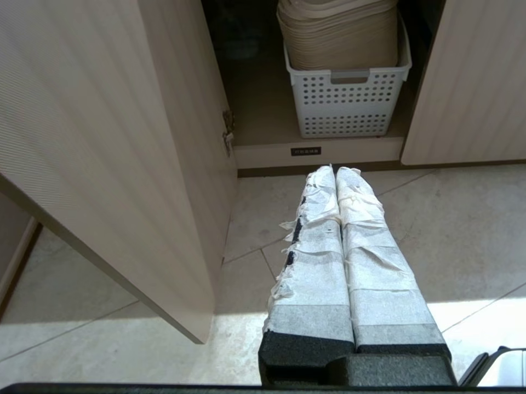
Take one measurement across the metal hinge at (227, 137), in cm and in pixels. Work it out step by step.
Physical size ≈ 10.0 cm
Opposite edges: (227, 155), (228, 110)
Size in pixels = √((228 - 227)² + (155 - 110)²) = 45 px
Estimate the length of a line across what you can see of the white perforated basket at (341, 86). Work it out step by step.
Physical size ≈ 24.3 cm
Opposite edges: (294, 97), (407, 72)
Size in pixels = √((407 - 294)² + (97 - 72)²) = 116 px
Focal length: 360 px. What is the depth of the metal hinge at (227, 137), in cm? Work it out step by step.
Depth = focal length × physical size / size in pixels = 360 × 10.0 / 45 = 80.0 cm
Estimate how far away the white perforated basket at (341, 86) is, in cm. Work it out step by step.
Depth = focal length × physical size / size in pixels = 360 × 24.3 / 116 = 75.4 cm
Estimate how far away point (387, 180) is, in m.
0.913
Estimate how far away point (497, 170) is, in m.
0.916
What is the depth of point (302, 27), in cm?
66.9
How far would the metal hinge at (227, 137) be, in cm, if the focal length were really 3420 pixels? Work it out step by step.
Depth = focal length × physical size / size in pixels = 3420 × 10.0 / 45 = 760.0 cm
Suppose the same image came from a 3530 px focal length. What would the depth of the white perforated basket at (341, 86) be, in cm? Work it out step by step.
Depth = focal length × physical size / size in pixels = 3530 × 24.3 / 116 = 739.5 cm
